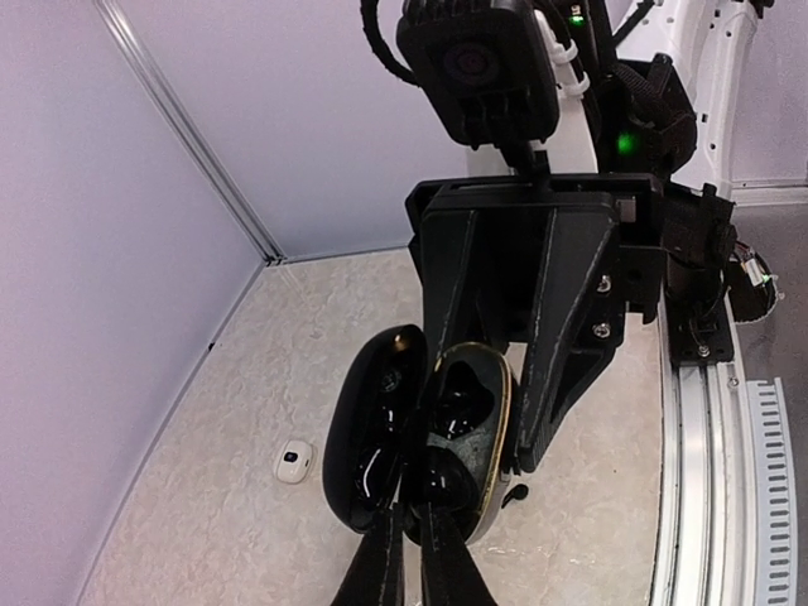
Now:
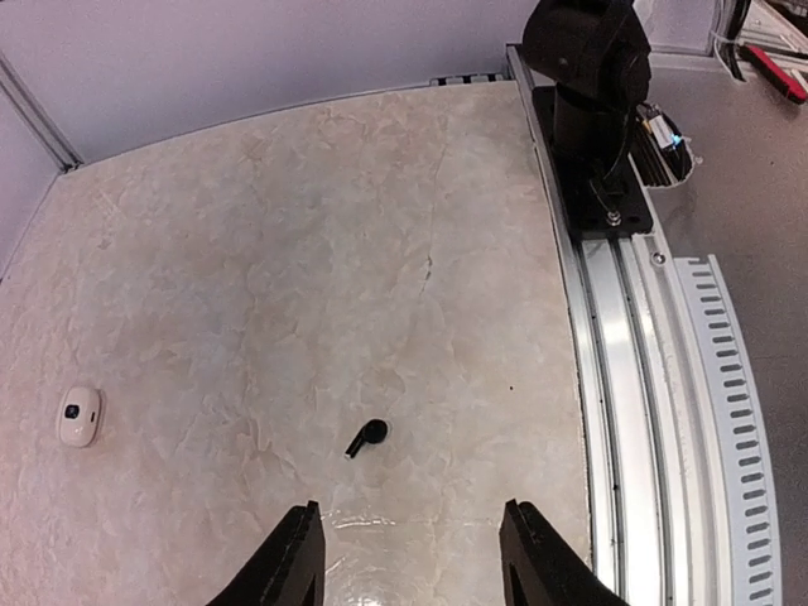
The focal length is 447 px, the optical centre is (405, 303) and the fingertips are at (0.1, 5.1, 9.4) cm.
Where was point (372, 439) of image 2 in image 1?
[517, 496]
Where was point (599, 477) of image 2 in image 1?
[665, 538]
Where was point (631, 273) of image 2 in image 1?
[712, 393]
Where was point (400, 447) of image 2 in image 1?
[535, 504]
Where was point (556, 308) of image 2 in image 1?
[653, 417]
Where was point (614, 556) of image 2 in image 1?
[667, 594]
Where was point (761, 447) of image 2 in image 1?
[791, 527]
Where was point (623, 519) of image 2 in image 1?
[677, 568]
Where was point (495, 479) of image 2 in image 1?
[594, 530]
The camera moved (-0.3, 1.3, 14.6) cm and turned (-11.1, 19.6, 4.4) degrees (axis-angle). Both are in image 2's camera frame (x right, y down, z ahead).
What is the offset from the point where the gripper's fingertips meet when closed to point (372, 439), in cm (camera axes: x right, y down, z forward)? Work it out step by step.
Match in image 1: (517, 496)
Lens distortion: too large to triangulate
Depth by eye ≈ 26.6 cm
Right of the camera ≈ -2.0 cm
Down from the camera ≈ 8.3 cm
Offset = (right, down, depth) - fingertips = (-2.0, 8.3, 26.6) - (0.1, 5.1, 9.4) = (-2.1, 3.2, 17.2) cm
If I closed now, would that point be between the fingertips? no
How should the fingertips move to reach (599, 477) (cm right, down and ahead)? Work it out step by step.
Match in image 1: (665, 538)
Lens distortion: too large to triangulate
Depth by eye ≈ 23.2 cm
Right of the camera ≈ 11.4 cm
Down from the camera ≈ 10.2 cm
Offset = (right, down, depth) - fingertips = (11.4, 10.2, 23.2) - (0.1, 5.1, 9.4) = (11.3, 5.1, 13.8) cm
If I closed now, would that point be between the fingertips? no
